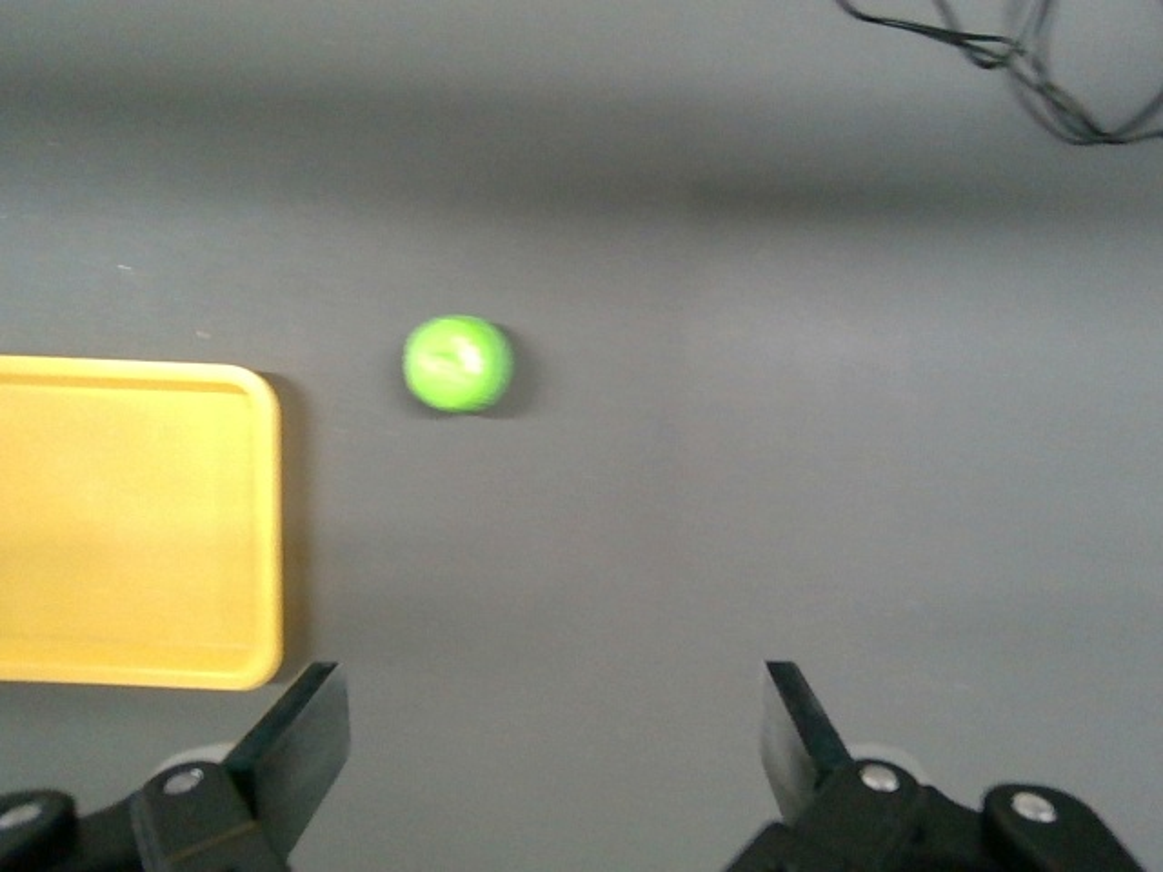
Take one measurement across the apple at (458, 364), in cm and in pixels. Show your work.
Real span ≈ 7.2 cm
Endpoints: (458, 315), (458, 413)
Apparent span = 413 - 315 = 98 px
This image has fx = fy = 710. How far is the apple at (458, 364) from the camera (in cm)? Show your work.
Distance from the camera = focal length · real span / apparent span = 710 · 7.2 / 98 = 52.2 cm
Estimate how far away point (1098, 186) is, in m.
0.554
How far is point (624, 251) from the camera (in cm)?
55.9
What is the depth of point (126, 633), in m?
0.589
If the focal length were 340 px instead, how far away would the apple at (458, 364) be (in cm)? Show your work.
Distance from the camera = focal length · real span / apparent span = 340 · 7.2 / 98 = 25.0 cm
